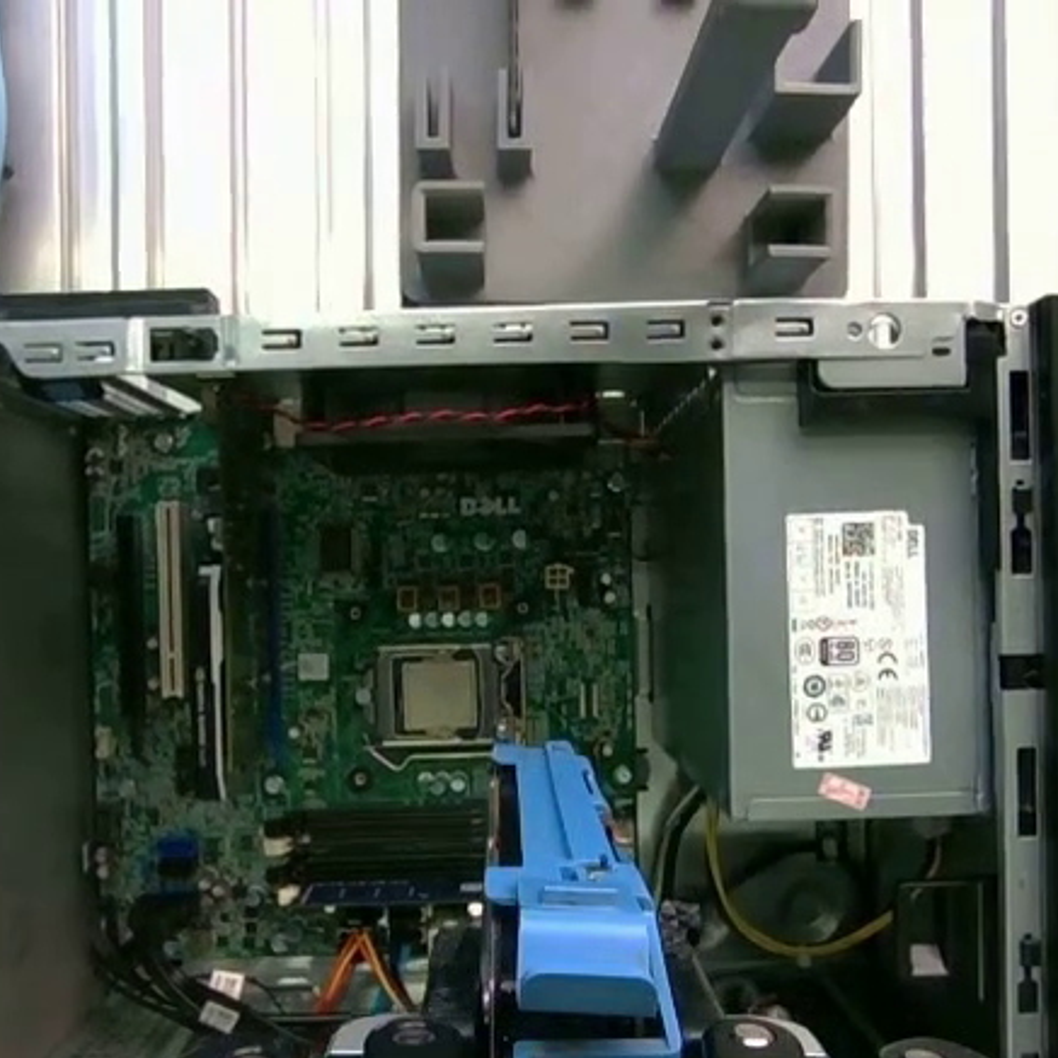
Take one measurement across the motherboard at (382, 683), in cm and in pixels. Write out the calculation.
True span ≈ 24.2 cm
Endpoints: (95, 691), (635, 677)
Span in the image = sqrt((635 - 95)^2 + (691 - 677)^2) = 540 px
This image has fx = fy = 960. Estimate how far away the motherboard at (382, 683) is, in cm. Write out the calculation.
Distance = focal length * true span / span in the image = 960 * 24.2 / 540 = 43.0 cm
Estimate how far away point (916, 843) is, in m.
0.39
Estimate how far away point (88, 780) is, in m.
0.43
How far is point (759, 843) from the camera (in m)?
0.44
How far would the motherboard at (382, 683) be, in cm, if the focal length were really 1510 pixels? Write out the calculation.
Distance = focal length * true span / span in the image = 1510 * 24.2 / 540 = 67.7 cm
